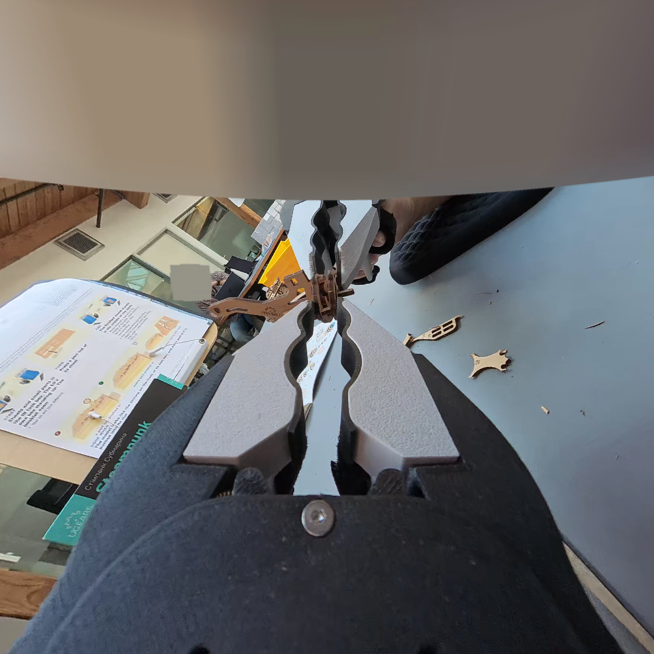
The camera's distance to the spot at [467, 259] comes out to 26.1 centimetres.
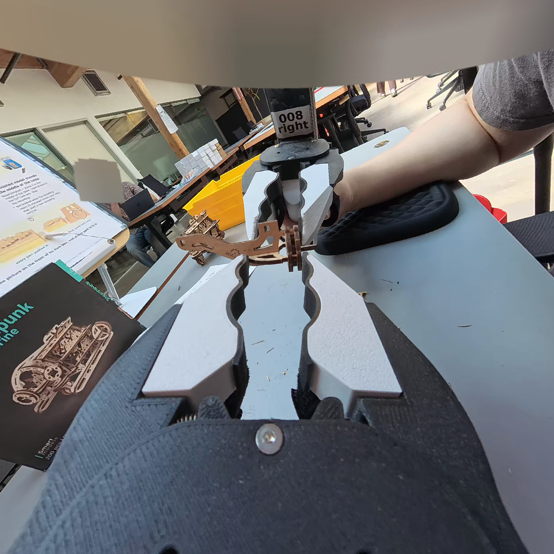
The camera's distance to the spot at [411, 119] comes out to 296.2 centimetres.
